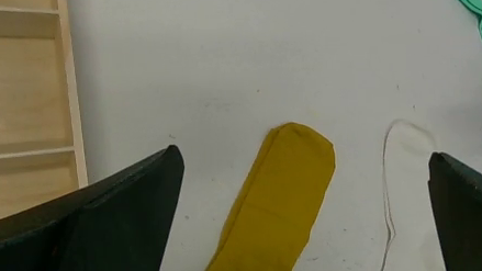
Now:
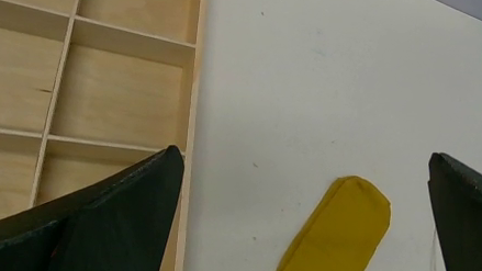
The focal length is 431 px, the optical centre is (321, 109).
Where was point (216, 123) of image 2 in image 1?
[114, 97]
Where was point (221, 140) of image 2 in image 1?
[123, 117]
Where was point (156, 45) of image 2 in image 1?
[5, 18]
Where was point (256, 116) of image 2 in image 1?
[162, 80]
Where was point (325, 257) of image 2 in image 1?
[270, 217]
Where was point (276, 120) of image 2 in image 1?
[186, 79]
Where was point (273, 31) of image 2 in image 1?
out of view
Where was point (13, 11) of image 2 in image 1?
out of view
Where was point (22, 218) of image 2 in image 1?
on the gripper
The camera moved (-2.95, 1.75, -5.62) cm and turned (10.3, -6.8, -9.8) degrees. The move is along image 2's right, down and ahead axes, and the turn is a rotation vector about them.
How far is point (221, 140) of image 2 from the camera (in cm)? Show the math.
Match in image 1: (123, 117)
Lens distortion: small
Without the rotation = (123, 117) rotated by (-10.3, 6.8, 9.8) degrees = (175, 164)
Shift in x = 175 − 221 = -46 px
Pixels from centre = 175 − 321 = -146 px
Depth = (focal length × move right − pixels from centre × move ahead) / shift = (431 × (-2.95) − (-146) × (-5.62)) / (-46) = (-1271.45 − 820.52) / (-46) = -2091.97 / (-46) = 45.5 cm
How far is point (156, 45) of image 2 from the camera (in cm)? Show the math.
Match in image 1: (5, 18)
Lens distortion: too large to triangulate
Depth ≈ 41.2 cm
